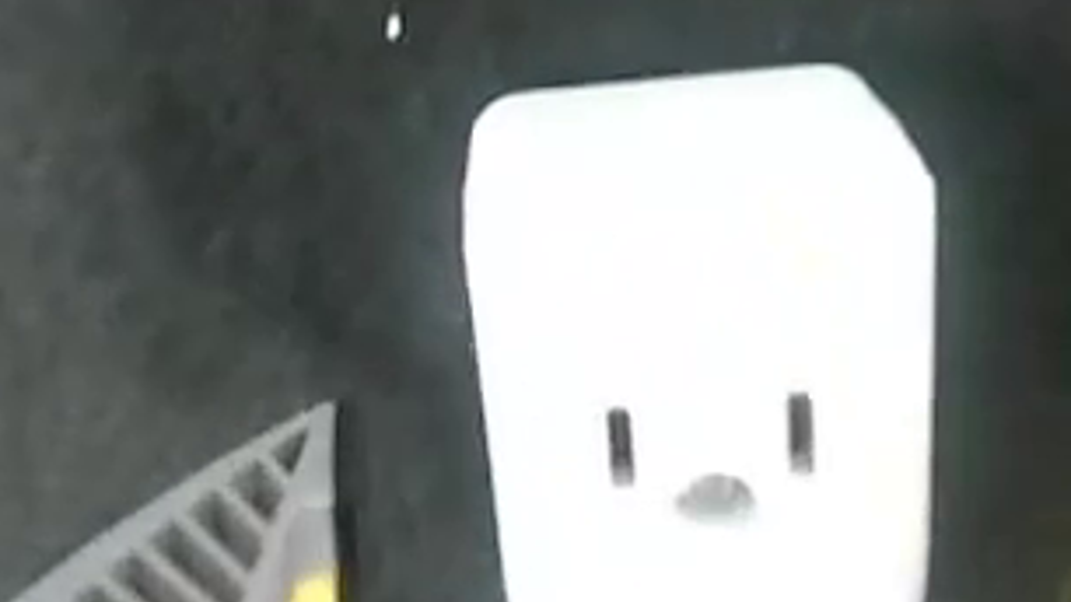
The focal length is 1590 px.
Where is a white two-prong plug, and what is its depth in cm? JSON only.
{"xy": [694, 250], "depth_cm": 9.9}
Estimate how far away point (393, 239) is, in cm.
12.6
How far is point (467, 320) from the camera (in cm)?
12.8
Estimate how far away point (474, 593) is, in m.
0.137
